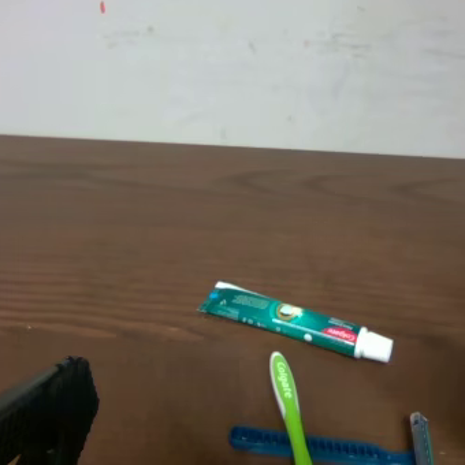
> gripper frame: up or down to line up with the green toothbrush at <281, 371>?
down
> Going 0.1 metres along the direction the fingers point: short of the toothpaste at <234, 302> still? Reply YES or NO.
YES
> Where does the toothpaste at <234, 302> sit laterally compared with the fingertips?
4.5 centimetres to the left
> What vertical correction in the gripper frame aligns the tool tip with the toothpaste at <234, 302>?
13.2 centimetres down
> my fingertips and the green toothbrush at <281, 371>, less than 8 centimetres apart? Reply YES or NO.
NO
